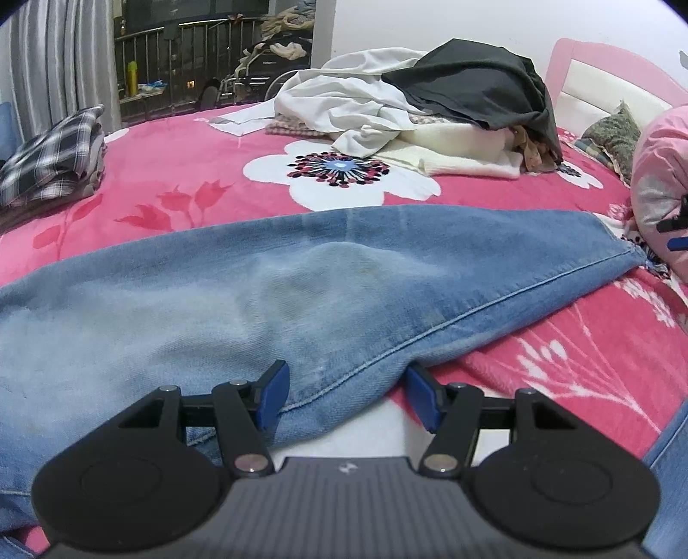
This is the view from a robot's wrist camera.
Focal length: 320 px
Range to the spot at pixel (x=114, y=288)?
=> approximately 17.5 cm
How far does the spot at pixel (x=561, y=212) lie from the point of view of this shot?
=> approximately 33.3 cm
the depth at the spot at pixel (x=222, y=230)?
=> approximately 21.5 cm
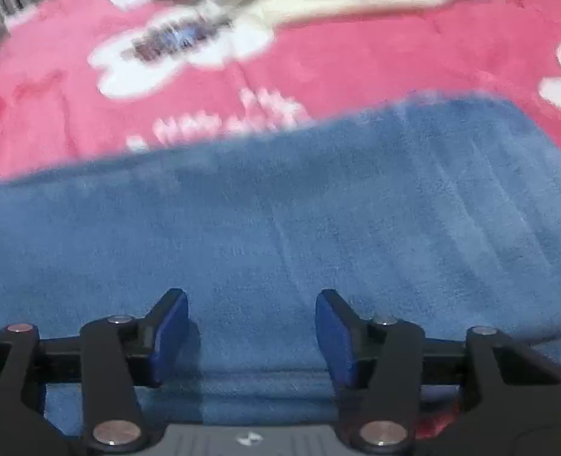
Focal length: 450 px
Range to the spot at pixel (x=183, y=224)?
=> approximately 21.9 cm
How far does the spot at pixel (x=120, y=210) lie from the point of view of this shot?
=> approximately 23.0 cm
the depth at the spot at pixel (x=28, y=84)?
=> approximately 47.0 cm
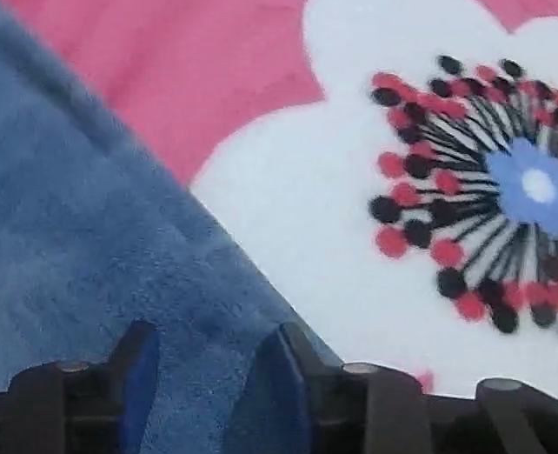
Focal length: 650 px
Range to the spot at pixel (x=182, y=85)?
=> approximately 21.3 cm
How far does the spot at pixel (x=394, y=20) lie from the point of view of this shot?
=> approximately 25.6 cm
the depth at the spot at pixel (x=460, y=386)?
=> approximately 18.2 cm
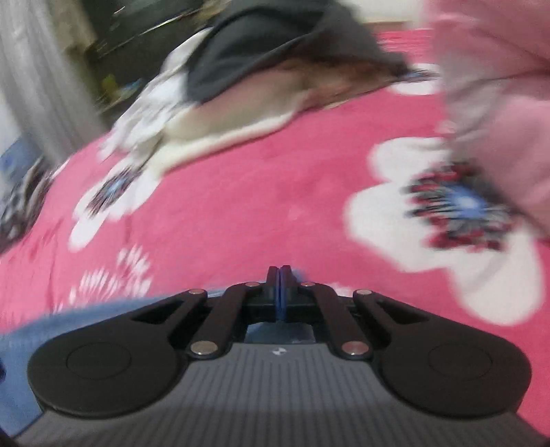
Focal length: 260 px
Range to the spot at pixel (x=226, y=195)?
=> approximately 28.0 cm
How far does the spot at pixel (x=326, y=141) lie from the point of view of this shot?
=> approximately 32.1 cm
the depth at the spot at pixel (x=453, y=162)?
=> approximately 24.4 cm
